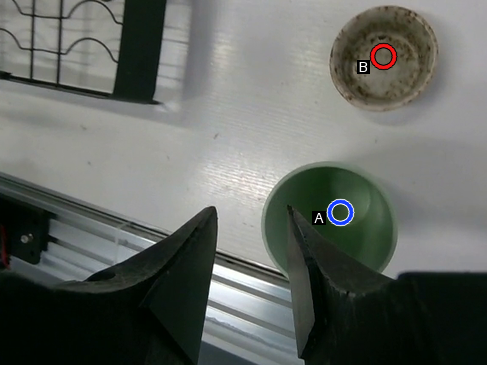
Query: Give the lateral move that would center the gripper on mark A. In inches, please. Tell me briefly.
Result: Something like 3 inches to the right.
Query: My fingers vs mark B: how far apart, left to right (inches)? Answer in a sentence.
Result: My estimate is 4 inches to the right.
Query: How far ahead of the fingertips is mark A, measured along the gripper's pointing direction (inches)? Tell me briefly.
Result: About 3 inches, forward only.
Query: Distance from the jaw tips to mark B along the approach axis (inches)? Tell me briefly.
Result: Around 6 inches to go.
